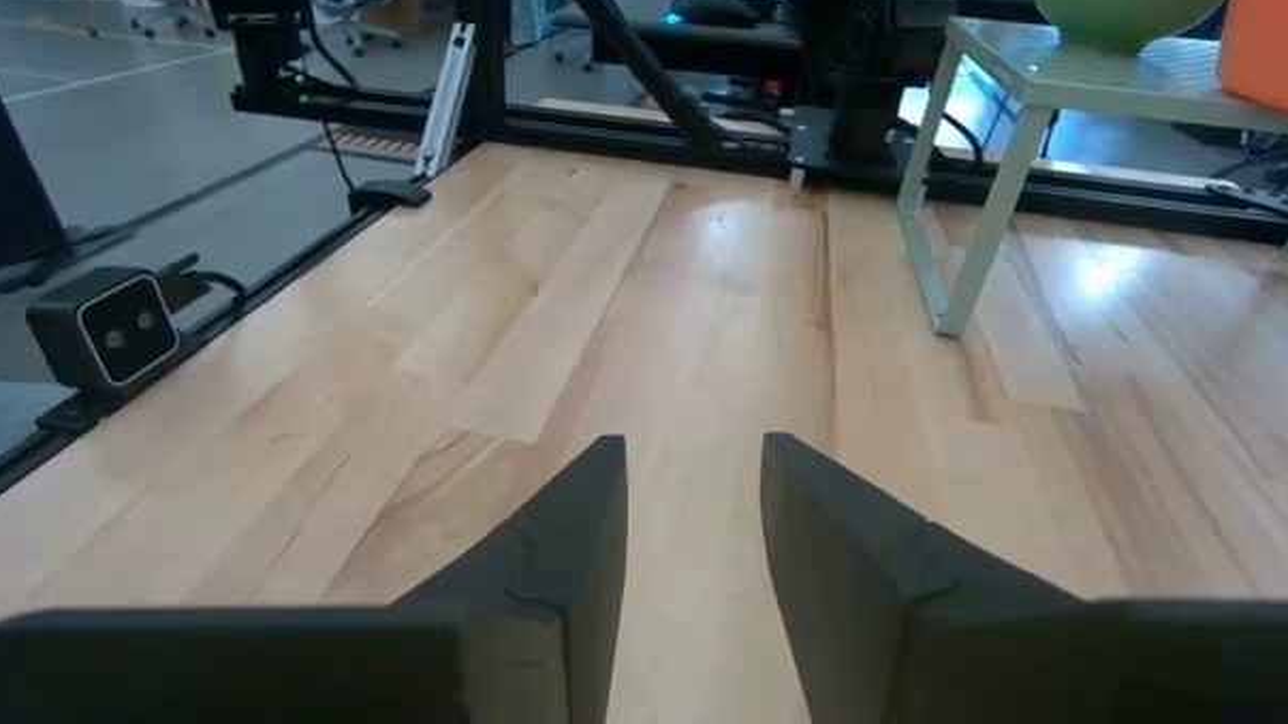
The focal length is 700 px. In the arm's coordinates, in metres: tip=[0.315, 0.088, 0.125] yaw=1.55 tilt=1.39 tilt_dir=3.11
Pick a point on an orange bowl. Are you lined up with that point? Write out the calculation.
Orange bowl: at (1269, 43)
Spot straight below the gripper: below the picture
Offset right in the picture ≈ 0.298 m
Offset up in the picture ≈ 0.286 m
Picture right, in the arm's axes = (cos(yaw), sin(yaw)) = (cos(1.55), sin(1.55)) = (0.021, 1.000)
Picture up, in the arm's axes = (-sin(yaw), cos(yaw)) = (-1.000, 0.021)
Move = offset right · picture right + offset up · picture up = 0.298 · (0.021, 1.000) + 0.286 · (-1.000, 0.021) = (-0.280, 0.304) m
Goal = tip + move = (0.315, 0.088) + (-0.280, 0.304) = (0.035, 0.392) m
Distance to move = √((-0.280)² + 0.304²) = 0.413 m
Lined up (within 0.02 m)? 0.413 ≥ 0.02, so no
